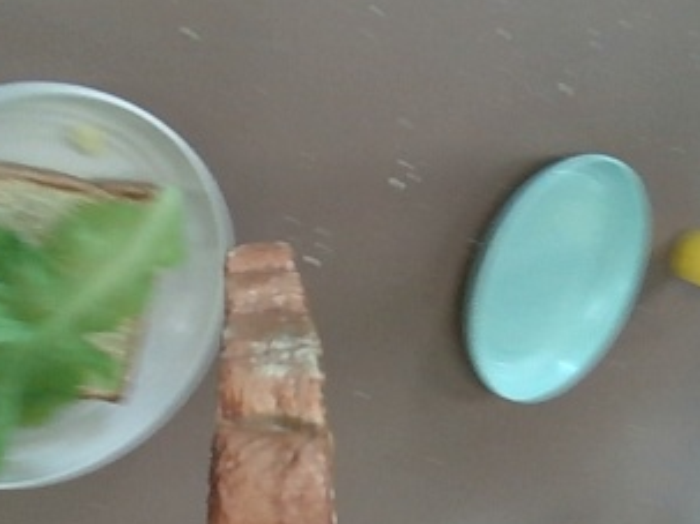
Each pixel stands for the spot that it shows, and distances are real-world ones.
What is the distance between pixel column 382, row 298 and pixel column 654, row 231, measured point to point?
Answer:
31.9 cm.
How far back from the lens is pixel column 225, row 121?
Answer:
48.2 cm.
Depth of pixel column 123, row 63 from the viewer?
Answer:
43.7 cm.
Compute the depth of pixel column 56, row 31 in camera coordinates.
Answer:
41.3 cm.
